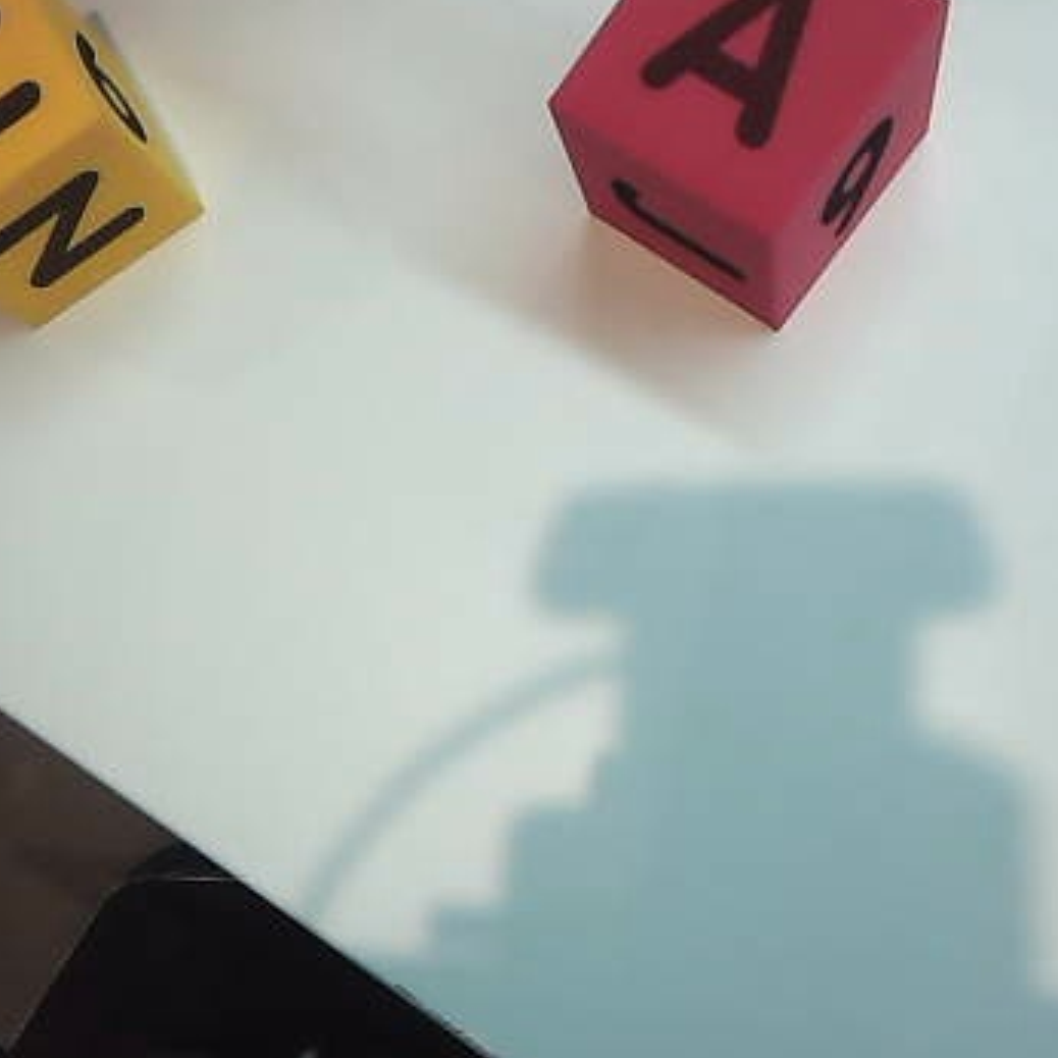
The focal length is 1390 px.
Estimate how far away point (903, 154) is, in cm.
27.9
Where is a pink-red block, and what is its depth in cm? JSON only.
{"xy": [750, 96], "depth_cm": 24.4}
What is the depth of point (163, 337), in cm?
32.4
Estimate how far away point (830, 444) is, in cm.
28.4
